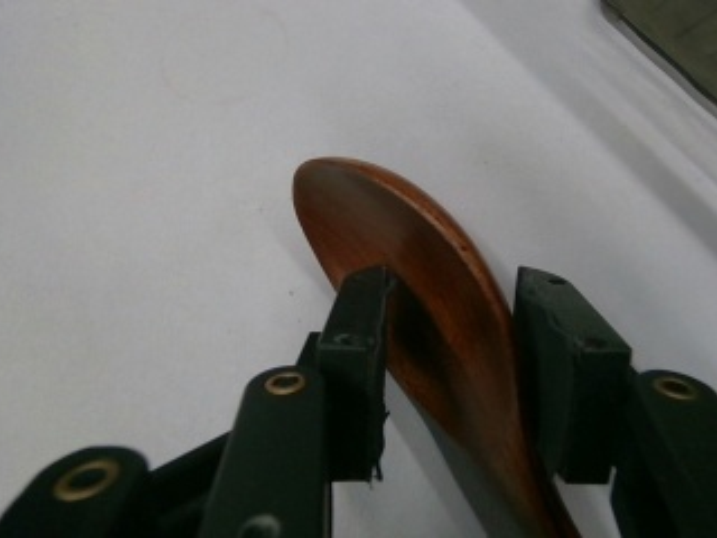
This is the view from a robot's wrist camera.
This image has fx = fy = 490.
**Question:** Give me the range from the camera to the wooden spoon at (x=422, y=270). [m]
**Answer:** 0.088 m

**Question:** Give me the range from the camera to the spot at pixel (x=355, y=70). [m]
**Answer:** 0.143 m

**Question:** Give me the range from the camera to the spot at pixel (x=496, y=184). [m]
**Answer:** 0.123 m

